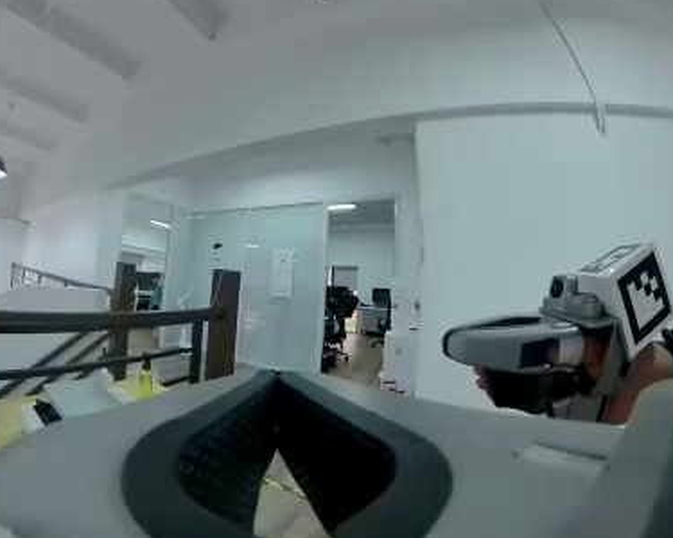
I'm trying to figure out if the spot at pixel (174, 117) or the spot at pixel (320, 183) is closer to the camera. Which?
spot at pixel (174, 117)
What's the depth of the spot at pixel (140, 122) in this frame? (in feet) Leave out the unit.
7.1
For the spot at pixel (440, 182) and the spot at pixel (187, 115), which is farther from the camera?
spot at pixel (187, 115)
